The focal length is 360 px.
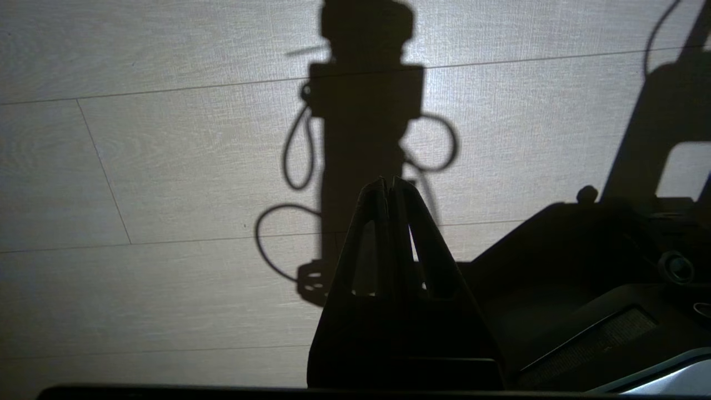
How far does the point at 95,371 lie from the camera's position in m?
0.616

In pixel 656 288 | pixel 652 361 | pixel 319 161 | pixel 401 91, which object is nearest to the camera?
pixel 652 361

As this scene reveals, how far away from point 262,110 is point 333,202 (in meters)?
0.142

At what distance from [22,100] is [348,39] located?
0.397m

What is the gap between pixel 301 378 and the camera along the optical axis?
2.010ft

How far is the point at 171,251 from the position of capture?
50.9 centimetres

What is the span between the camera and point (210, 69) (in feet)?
1.339

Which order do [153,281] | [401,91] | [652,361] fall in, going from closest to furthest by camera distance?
[652,361] → [401,91] → [153,281]

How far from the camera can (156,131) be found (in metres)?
0.439

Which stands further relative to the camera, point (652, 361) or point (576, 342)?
point (576, 342)

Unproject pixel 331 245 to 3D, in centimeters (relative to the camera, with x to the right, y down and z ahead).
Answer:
(-3.4, 5.8, 49.6)

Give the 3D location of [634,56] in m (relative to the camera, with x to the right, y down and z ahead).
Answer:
(0.303, -0.160, 0.392)

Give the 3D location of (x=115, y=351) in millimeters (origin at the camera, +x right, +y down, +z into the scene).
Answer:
(-400, 246, 594)

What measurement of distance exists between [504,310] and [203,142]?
0.455m

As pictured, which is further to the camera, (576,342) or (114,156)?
(114,156)

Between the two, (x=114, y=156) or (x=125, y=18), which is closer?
(x=125, y=18)

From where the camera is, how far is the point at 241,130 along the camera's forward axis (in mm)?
435

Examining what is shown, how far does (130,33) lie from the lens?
0.396 m

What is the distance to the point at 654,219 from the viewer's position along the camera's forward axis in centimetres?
39.8

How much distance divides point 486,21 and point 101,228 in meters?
0.556

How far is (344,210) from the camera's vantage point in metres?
0.474

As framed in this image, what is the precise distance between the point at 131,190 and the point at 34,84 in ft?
0.514

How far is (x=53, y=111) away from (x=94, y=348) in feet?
1.283
